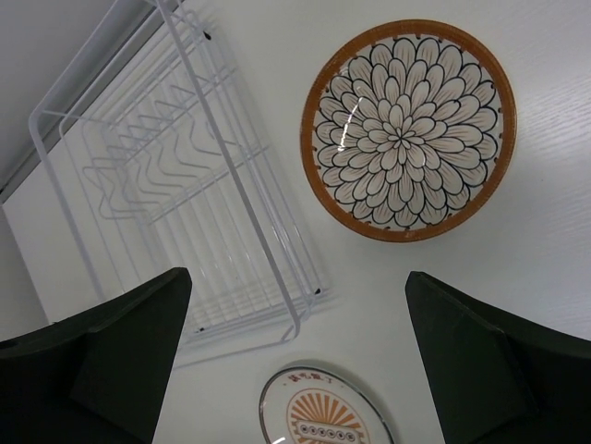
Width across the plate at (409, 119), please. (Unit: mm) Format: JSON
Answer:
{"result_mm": 200}
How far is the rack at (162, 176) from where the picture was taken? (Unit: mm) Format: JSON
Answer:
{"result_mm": 558}
